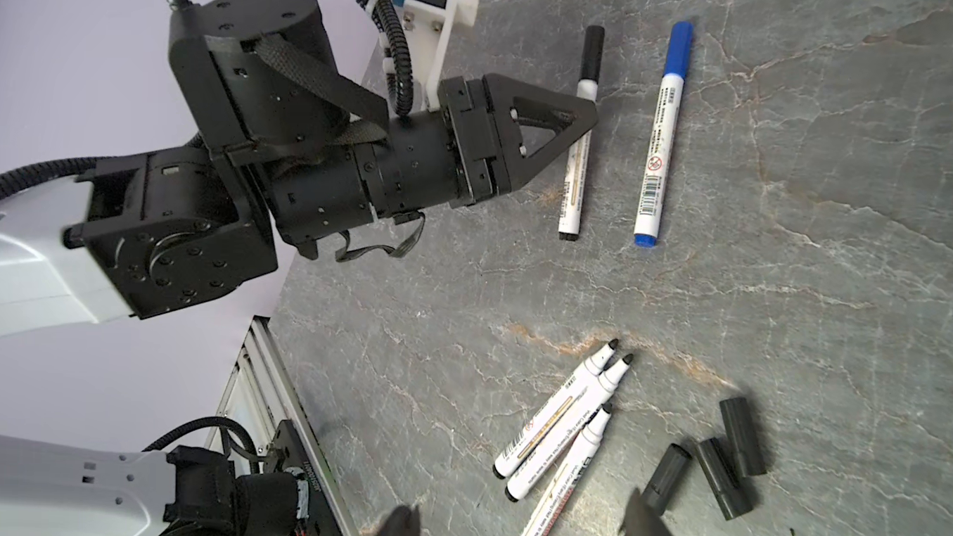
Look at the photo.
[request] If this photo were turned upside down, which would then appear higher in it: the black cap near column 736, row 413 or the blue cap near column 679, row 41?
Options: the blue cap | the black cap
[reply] the black cap
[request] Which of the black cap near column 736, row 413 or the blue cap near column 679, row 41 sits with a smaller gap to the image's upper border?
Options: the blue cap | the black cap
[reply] the blue cap
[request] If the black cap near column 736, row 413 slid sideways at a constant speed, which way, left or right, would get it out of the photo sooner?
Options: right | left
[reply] right
